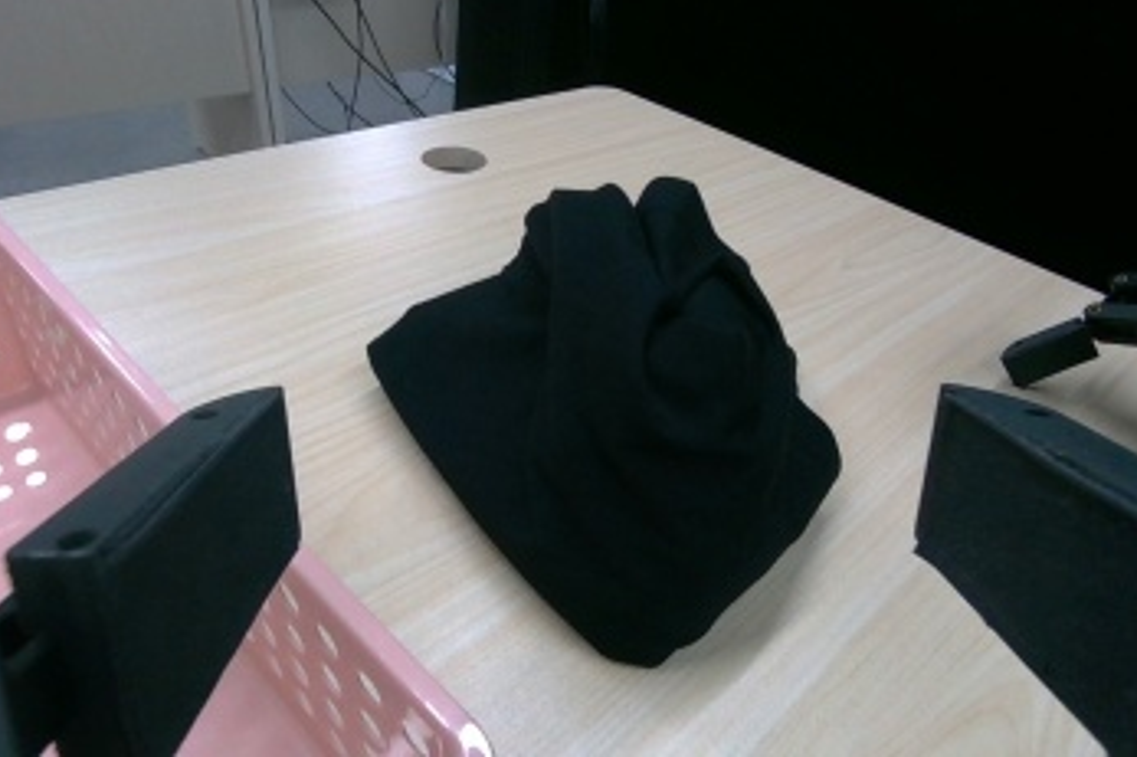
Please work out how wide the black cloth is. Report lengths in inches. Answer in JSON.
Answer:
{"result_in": 5.0}
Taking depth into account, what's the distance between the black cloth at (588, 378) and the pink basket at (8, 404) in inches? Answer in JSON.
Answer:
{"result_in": 9.8}
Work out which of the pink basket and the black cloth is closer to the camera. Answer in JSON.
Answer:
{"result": "black cloth"}
